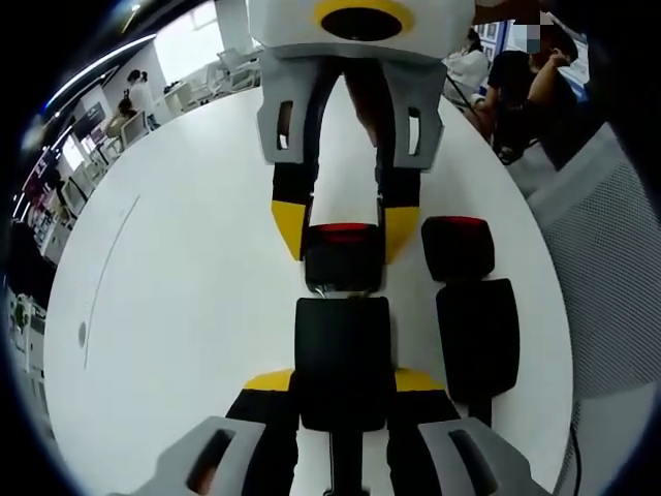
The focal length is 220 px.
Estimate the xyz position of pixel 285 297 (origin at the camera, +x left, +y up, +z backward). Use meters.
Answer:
(0.039, -0.022, -0.149)

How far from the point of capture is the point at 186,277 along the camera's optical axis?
0.161 metres

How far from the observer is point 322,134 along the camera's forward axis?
24.7 cm

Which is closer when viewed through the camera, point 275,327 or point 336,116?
point 275,327

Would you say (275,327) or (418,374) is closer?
(418,374)

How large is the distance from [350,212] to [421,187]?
0.255ft

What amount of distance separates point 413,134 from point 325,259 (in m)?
0.224

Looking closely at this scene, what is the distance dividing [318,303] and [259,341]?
0.058 m

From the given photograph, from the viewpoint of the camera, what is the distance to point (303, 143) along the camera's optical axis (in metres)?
0.104

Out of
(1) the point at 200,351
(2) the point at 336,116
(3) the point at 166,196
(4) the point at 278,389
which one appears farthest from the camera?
(2) the point at 336,116

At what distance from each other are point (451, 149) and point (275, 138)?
234 mm

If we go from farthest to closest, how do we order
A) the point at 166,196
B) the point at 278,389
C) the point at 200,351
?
the point at 166,196
the point at 200,351
the point at 278,389

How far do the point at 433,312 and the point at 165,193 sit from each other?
34.8 centimetres

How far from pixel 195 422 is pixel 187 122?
2.056 feet

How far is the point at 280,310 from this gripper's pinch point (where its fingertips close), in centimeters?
6.0

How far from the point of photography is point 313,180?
0.403 ft

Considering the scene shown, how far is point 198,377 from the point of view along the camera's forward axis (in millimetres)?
122

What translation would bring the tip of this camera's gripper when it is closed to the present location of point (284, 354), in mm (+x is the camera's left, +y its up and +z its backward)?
(40, 0, -15)

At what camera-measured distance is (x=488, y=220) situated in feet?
0.568

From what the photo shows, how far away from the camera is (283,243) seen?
6.69 inches

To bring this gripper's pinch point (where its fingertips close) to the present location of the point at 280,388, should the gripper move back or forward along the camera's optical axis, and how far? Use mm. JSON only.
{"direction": "back", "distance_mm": 33}

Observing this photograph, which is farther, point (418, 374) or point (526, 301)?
point (526, 301)

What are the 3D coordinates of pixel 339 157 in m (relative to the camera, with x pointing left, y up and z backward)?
(0.001, 0.117, -0.219)

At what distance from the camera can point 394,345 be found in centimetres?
13.1

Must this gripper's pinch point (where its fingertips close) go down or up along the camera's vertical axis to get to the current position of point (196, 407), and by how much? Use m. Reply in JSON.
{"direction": "down", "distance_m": 0.047}

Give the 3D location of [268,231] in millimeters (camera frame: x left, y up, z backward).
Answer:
(61, 28, -177)

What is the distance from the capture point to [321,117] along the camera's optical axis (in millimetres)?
109
